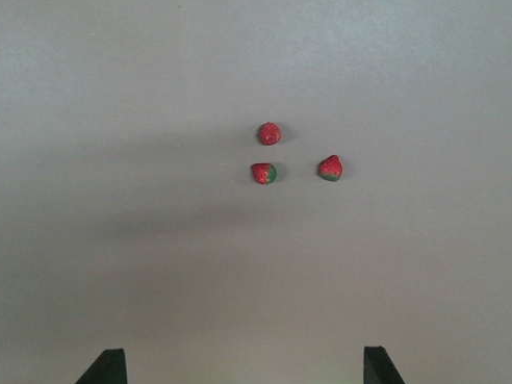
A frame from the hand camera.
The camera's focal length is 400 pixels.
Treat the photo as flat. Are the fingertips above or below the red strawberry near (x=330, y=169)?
below
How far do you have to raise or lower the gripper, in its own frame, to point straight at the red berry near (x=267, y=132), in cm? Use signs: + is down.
-11.6
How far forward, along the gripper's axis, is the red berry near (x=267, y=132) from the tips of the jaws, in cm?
41.4
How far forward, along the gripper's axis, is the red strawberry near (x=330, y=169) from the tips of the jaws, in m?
0.413
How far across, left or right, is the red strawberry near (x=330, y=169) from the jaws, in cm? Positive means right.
9.7
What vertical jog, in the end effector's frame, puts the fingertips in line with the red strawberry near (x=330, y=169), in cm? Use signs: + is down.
-6.5
